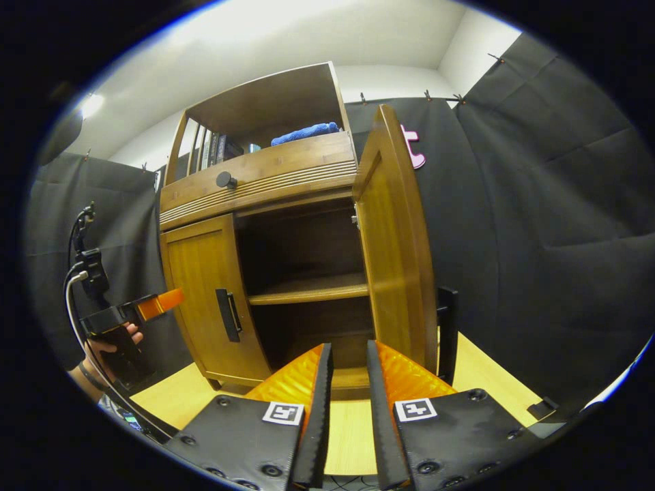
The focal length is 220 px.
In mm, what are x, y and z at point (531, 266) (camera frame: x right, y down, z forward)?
(748, 84, 538)

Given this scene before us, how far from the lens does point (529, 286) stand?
0.543 meters

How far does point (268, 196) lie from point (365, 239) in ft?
0.664

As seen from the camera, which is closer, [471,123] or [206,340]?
[206,340]

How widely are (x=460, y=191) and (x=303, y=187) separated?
2.233 feet

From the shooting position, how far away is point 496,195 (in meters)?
0.650

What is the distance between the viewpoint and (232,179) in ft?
1.269

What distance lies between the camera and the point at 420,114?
2.456 feet

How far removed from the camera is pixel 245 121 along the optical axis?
0.681 m

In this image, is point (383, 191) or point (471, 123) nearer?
point (383, 191)

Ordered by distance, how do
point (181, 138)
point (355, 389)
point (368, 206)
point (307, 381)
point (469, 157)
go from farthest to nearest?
point (469, 157) → point (181, 138) → point (355, 389) → point (368, 206) → point (307, 381)

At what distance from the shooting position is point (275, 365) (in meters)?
0.463

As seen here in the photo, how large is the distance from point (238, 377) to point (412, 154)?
41.50 inches

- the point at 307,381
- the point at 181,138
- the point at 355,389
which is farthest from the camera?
the point at 181,138

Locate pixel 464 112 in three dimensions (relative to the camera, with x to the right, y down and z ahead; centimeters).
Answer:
(60.4, -70.1, 66.8)

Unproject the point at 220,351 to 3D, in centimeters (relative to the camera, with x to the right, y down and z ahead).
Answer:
(-27.4, 29.5, 43.8)

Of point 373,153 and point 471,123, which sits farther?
point 471,123

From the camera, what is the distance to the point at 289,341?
2.100 feet

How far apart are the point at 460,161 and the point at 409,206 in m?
0.872

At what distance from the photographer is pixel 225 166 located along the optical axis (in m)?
0.417

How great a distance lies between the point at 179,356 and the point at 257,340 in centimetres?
100.1

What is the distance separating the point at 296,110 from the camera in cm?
64.8

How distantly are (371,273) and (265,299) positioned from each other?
0.221 m
